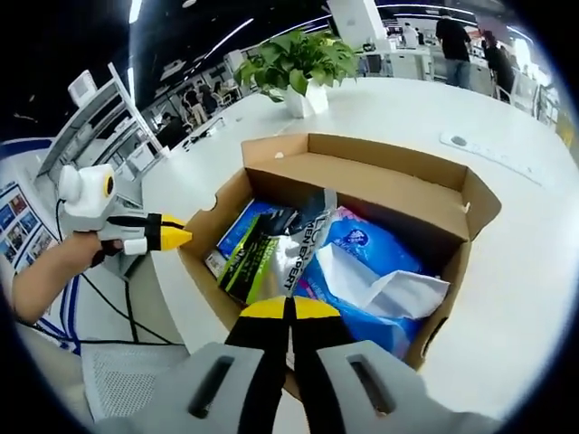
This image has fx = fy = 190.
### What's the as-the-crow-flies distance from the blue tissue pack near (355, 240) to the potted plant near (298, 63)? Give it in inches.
20.1 inches

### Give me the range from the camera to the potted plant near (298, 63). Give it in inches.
16.0 inches

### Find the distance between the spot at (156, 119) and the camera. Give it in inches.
180.0 inches

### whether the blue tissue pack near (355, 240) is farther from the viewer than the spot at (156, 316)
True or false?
False

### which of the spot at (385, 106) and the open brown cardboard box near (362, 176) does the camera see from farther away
The spot at (385, 106)

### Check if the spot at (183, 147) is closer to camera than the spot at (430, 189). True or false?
False

